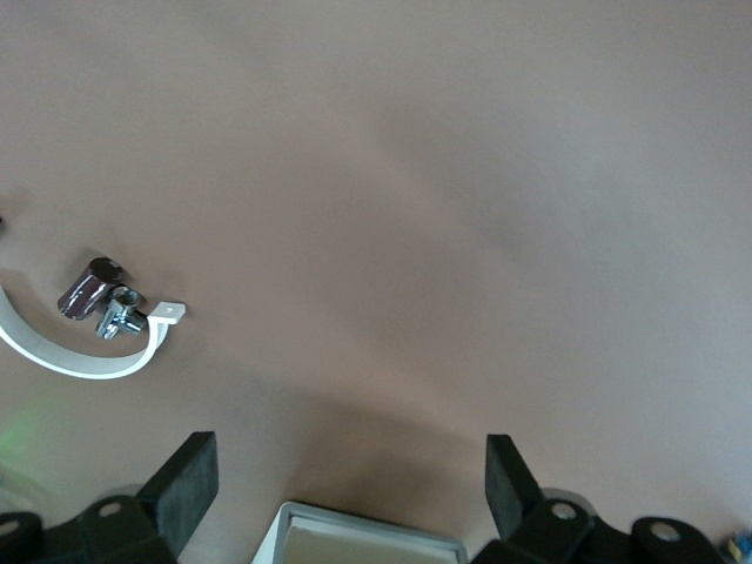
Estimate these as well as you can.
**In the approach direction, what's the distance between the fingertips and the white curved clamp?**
~27.9cm

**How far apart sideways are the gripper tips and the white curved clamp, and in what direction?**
left 34.7cm

